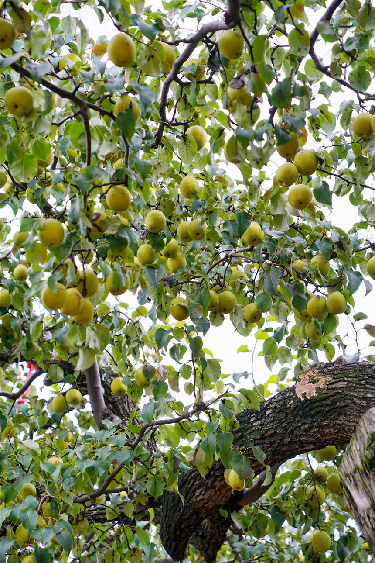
Question: How far into the scene is the red cloth ribbon, counting from the camera in metres? Format: JSON
Answer: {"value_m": 2.83}

Question: For this image, determine the depth of the yellow-green pear near (121, 50). Answer in metres. Format: JSON
Answer: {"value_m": 1.50}

Question: Say the depth of pixel (325, 112). Answer in metres. Format: JSON
Answer: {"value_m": 1.79}

Question: Please report the distance between the lens and pixel (301, 164). Answer in metres. Format: JSON
Answer: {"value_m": 1.69}

